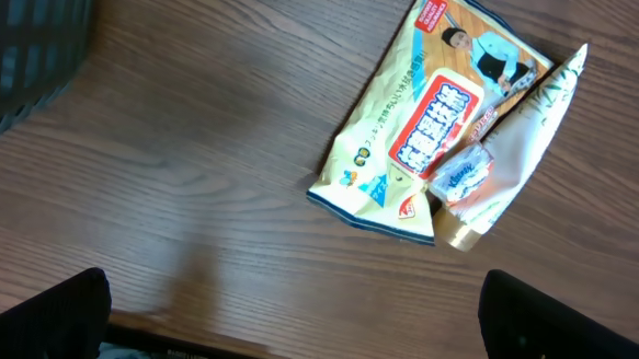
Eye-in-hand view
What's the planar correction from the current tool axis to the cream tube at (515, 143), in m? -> right: 0.212 / down: 0.058
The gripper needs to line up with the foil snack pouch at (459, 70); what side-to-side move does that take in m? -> right: 0.154
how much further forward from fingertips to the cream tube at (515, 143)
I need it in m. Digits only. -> 0.236
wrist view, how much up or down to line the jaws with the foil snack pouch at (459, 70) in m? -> up: 0.006
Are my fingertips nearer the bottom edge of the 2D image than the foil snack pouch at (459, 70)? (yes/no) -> yes
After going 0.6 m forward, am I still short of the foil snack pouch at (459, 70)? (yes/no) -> no
